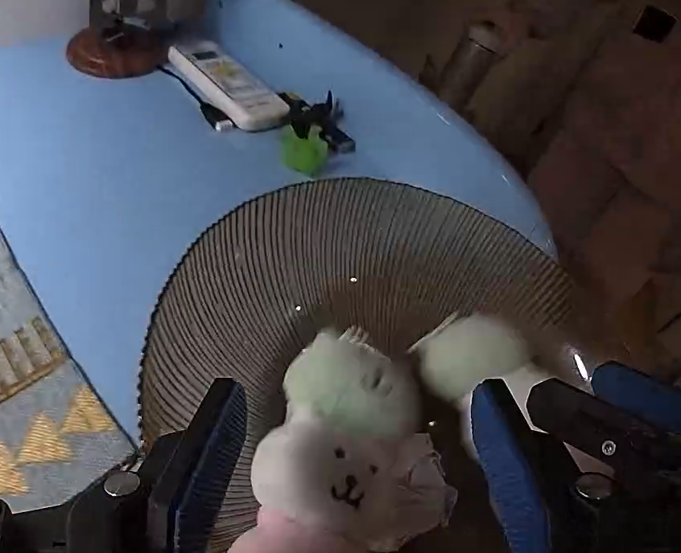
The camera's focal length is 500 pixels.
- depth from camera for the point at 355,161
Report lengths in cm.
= 40.7
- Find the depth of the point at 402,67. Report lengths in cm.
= 91.8
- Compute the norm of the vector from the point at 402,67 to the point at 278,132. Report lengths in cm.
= 62.9
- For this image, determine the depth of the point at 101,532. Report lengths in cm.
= 6.3
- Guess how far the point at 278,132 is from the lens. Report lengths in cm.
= 39.2
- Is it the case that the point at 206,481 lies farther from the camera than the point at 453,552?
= No.
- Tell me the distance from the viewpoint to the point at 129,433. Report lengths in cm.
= 20.2
